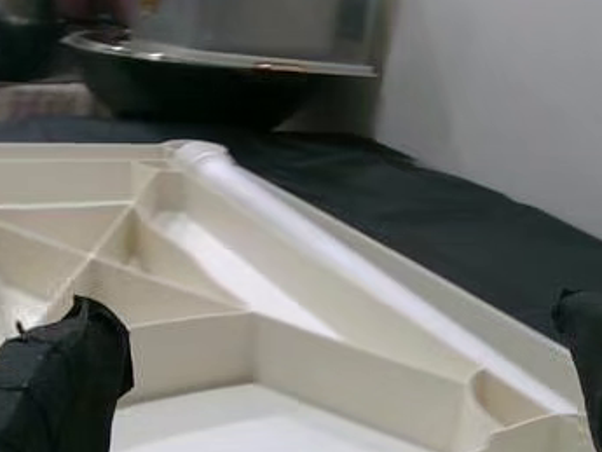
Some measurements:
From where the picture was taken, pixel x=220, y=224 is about 508 mm away.
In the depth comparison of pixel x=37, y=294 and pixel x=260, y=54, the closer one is pixel x=37, y=294.
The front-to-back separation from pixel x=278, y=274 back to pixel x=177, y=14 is 432 mm.
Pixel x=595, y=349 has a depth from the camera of 94 mm.
